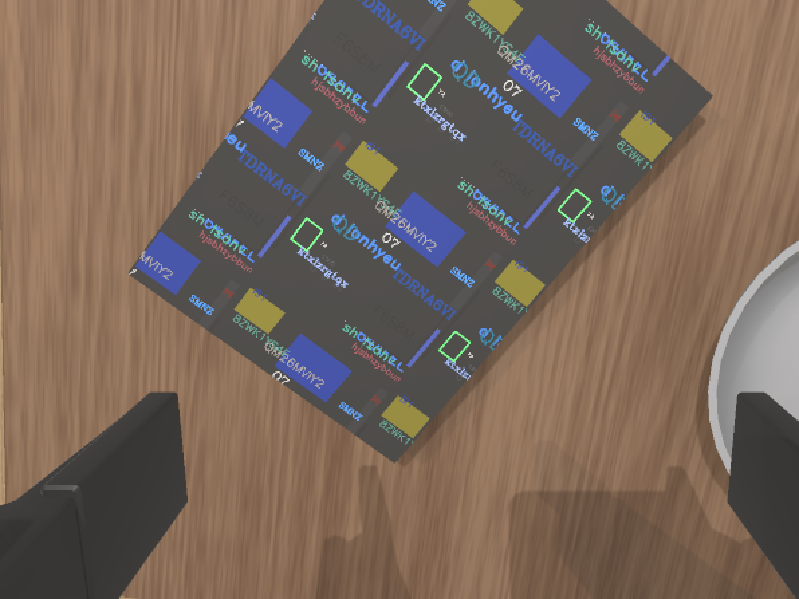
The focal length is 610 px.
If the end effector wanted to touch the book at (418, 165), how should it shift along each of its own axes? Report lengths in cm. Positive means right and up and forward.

(-1, 5, 11)

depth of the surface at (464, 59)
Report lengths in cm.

21

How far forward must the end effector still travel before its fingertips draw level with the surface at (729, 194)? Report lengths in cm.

13

